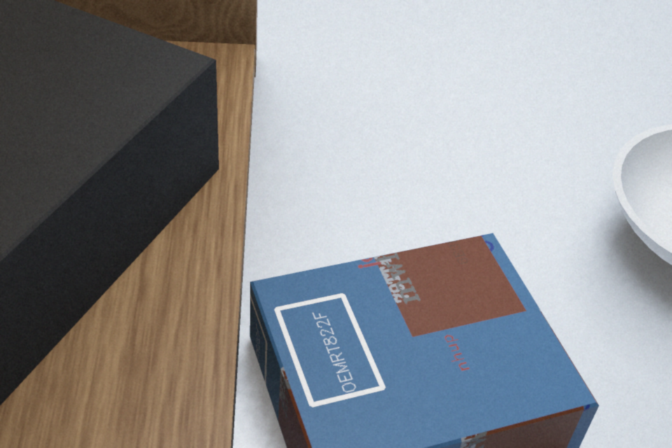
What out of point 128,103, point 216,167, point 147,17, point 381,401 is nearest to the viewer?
point 381,401

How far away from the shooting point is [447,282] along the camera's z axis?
29.1cm

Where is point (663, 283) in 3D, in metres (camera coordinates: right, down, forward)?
(0.118, 0.021, 0.337)

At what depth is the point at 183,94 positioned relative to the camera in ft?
0.958

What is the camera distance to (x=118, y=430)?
0.852ft

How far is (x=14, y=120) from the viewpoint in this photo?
0.274 metres

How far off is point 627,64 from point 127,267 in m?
0.259

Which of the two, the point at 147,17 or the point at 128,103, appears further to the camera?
the point at 147,17

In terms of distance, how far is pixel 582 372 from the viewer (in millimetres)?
306

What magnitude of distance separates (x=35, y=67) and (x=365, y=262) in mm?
120

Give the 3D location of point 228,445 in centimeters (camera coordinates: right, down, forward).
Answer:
(-3.0, 6.1, 25.9)

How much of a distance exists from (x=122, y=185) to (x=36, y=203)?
0.033 metres

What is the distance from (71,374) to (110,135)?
0.232ft

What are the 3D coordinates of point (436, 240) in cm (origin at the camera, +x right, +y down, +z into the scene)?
(3.7, 0.6, 34.4)

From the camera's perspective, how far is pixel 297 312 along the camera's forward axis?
0.913 feet

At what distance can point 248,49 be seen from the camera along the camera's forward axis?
0.392 meters

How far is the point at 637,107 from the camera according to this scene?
411 millimetres

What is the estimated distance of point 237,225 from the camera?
0.319 metres

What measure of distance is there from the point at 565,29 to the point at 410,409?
0.852ft

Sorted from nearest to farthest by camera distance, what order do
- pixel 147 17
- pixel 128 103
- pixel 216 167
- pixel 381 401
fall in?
pixel 381 401 < pixel 128 103 < pixel 216 167 < pixel 147 17

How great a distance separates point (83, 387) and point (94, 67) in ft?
0.328

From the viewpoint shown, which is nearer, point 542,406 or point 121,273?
point 542,406
